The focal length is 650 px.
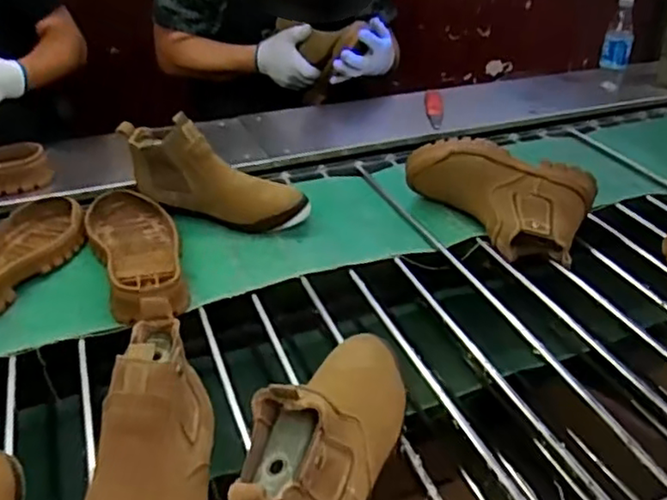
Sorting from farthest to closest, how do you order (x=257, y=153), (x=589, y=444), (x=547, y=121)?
(x=547, y=121)
(x=257, y=153)
(x=589, y=444)

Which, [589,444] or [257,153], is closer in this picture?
[589,444]

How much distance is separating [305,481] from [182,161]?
1.991 ft

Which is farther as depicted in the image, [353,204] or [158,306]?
[353,204]

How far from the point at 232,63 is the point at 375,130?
1.153 feet

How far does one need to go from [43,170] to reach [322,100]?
654 millimetres

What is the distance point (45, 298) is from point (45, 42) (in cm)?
70.1

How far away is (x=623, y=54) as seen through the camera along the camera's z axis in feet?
4.572

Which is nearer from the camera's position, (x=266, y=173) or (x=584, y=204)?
(x=584, y=204)

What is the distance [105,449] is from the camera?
52.9 cm

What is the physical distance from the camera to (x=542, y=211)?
917 mm

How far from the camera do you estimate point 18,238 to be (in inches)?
38.79

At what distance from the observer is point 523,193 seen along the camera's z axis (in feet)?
3.077

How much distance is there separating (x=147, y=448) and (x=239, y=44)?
1.186m

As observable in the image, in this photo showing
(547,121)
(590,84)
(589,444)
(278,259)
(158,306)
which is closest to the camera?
(158,306)

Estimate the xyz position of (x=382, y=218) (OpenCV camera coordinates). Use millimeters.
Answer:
(77, -49, 1012)

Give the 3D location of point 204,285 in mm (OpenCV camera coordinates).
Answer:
(-170, 47, 878)

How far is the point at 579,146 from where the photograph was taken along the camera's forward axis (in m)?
1.247

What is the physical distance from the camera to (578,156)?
47.64 inches

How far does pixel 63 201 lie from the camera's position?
1.048m

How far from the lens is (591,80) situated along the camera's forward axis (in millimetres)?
1510

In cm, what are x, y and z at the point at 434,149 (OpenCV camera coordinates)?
(15.9, -15.9, 100.7)

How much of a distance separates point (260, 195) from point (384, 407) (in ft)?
1.494
